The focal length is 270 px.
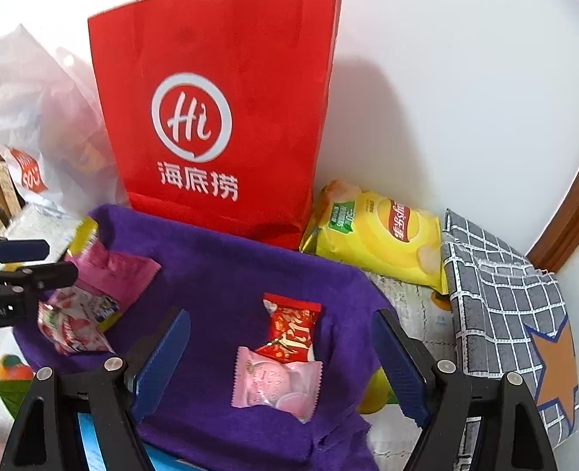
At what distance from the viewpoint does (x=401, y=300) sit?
27.3 cm

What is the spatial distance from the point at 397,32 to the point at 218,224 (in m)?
0.300

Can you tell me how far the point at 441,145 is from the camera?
0.964 feet

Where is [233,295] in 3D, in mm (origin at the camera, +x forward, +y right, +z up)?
(256, -55, -60)

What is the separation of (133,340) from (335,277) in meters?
0.206

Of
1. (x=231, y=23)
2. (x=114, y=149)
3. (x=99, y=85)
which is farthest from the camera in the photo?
(x=114, y=149)

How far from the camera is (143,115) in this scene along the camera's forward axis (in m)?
0.204

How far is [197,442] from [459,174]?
0.430m

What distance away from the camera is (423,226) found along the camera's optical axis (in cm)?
30.4

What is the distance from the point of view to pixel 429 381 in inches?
2.54

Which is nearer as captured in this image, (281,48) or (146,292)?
(281,48)

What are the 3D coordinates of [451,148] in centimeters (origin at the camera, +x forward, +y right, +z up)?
(29.3, 21.5, 11.5)

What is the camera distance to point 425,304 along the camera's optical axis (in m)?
0.273

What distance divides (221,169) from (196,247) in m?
0.098

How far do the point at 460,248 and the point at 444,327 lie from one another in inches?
3.73

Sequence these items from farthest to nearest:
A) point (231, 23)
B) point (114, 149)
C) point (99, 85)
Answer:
1. point (114, 149)
2. point (99, 85)
3. point (231, 23)

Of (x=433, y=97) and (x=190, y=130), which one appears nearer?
(x=190, y=130)

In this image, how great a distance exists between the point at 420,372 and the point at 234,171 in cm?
20.8

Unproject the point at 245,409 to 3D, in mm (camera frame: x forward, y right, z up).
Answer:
(180, -35, -141)

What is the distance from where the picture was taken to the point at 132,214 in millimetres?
278

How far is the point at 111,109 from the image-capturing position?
7.94 inches

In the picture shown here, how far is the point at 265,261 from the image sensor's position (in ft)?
0.879

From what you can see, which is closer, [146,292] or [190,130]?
[190,130]
